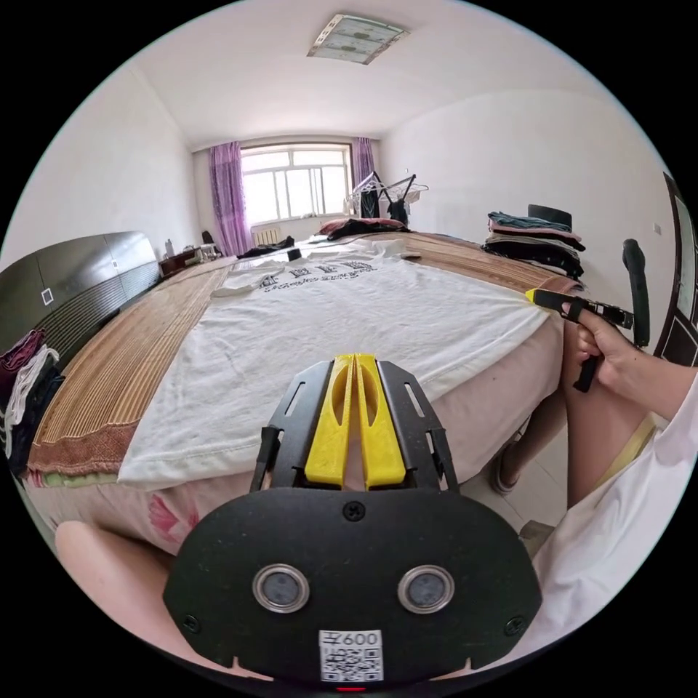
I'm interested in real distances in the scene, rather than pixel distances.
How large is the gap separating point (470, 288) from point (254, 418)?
67.9cm

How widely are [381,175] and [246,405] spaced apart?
864.8 cm

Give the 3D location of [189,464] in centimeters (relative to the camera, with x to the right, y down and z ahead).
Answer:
(-19.7, 13.2, 17.8)

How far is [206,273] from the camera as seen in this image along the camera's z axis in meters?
1.35

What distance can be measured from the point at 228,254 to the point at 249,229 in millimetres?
1047

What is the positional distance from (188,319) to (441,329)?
0.77 meters

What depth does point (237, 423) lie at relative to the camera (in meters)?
0.23

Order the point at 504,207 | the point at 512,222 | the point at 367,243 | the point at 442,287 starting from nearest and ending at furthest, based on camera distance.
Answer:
the point at 442,287 → the point at 512,222 → the point at 367,243 → the point at 504,207

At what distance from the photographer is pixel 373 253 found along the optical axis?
1191mm

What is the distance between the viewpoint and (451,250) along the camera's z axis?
3.630ft

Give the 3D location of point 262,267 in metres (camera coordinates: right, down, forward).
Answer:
(-0.560, -0.543, 1.130)

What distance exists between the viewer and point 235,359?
345 mm

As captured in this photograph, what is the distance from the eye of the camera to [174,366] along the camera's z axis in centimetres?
33.5

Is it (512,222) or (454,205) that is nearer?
(512,222)

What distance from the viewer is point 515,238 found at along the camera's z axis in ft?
3.00

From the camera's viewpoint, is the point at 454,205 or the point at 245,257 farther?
the point at 454,205

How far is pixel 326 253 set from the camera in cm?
123.3

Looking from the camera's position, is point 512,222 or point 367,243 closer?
point 512,222

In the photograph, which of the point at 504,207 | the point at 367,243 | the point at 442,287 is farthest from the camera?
the point at 504,207

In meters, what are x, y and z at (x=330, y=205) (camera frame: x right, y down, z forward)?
(-0.811, -5.423, 6.272)

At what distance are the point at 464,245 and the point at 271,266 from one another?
1530mm

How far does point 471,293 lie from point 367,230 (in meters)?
1.91

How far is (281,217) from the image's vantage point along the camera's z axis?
5.91 m
